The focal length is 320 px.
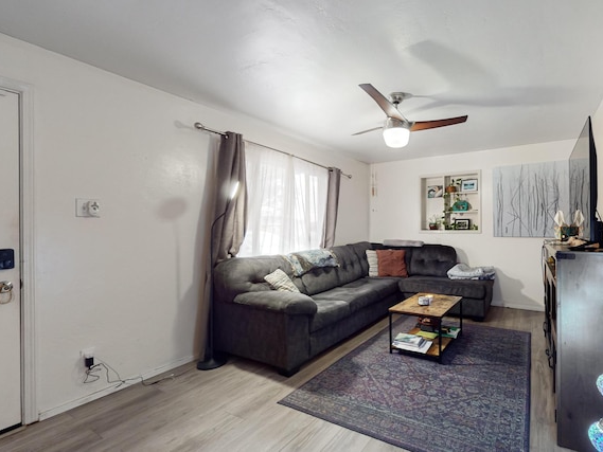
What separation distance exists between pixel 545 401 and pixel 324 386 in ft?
4.95

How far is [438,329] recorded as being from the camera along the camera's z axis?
9.25ft

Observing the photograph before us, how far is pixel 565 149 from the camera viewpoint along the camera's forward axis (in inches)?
162

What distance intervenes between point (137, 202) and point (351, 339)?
244 centimetres

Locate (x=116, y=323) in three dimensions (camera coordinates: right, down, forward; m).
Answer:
(-1.39, 0.73, 2.50)

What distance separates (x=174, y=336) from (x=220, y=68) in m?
2.23

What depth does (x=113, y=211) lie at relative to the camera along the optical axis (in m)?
2.50

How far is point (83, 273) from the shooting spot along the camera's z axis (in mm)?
2347

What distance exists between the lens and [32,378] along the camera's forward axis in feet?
6.95

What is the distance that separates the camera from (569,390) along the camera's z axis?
168 cm

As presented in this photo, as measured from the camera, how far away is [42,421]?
2.13 meters

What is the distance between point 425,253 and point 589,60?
3.14m

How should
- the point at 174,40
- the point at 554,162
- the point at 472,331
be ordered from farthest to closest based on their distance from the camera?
the point at 554,162
the point at 472,331
the point at 174,40

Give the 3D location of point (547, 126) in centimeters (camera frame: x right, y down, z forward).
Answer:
(280, -113, 356)

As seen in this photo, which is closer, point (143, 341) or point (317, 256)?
point (143, 341)

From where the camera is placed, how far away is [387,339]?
338 cm

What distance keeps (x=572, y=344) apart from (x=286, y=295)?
1.90m

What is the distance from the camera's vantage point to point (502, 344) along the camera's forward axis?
310cm

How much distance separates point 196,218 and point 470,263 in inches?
158

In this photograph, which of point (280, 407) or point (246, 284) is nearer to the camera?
point (280, 407)

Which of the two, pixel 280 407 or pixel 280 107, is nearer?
pixel 280 407

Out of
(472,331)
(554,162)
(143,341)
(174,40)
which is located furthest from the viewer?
(554,162)

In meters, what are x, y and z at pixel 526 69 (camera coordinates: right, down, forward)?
(1.64, -1.14, 2.28)
